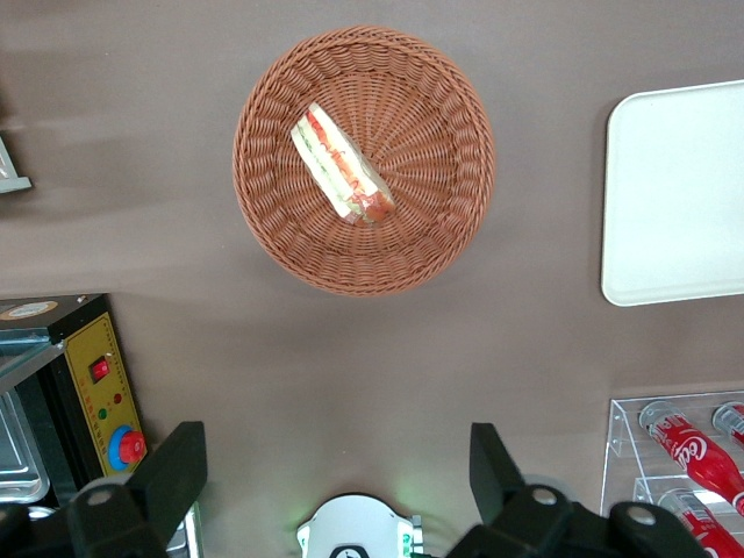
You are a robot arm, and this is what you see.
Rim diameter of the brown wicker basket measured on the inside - 27.4 cm
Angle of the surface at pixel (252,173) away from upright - 30 deg
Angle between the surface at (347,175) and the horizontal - 42 deg
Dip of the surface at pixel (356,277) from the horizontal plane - 55 deg
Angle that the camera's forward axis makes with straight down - 18 deg
